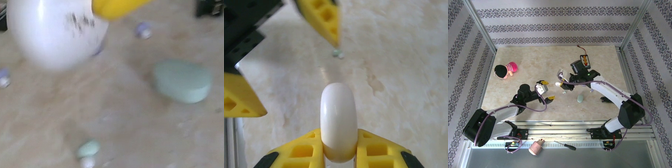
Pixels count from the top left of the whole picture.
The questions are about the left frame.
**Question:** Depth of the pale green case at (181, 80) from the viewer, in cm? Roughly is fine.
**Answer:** 29

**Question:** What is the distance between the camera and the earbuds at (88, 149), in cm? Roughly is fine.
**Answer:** 26

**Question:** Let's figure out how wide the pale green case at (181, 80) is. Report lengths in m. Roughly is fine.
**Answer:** 0.05

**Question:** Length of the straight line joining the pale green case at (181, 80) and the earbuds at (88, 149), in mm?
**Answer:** 117

